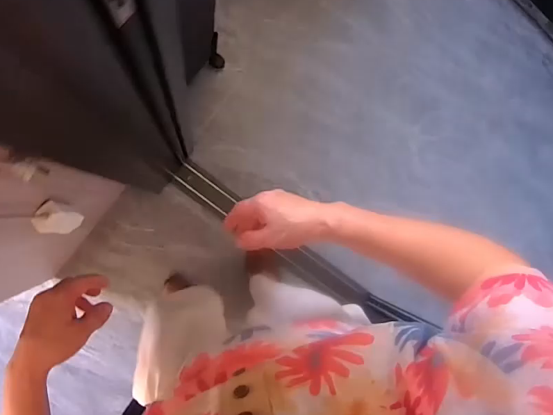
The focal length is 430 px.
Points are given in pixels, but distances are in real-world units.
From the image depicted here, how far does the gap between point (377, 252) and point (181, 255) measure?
0.883 metres

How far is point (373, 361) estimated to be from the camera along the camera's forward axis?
256 mm

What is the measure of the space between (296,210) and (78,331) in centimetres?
24.7

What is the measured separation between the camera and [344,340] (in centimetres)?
27.6

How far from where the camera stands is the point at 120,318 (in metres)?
1.148

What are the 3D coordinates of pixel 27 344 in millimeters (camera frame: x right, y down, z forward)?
(-217, 136, 330)

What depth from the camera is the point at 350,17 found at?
1.250 m

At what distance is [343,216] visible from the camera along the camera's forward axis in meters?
0.421

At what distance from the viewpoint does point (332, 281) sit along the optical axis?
127.9 centimetres

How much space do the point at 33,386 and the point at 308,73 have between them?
3.746 feet

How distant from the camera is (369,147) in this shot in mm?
1275

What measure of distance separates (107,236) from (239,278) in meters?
0.403

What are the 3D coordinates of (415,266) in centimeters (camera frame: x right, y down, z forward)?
(13.7, 6.0, 40.5)

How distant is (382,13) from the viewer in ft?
4.140

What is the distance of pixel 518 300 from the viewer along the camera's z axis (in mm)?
279

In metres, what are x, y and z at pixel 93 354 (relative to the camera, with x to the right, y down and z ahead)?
(-0.511, 0.453, 1.132)
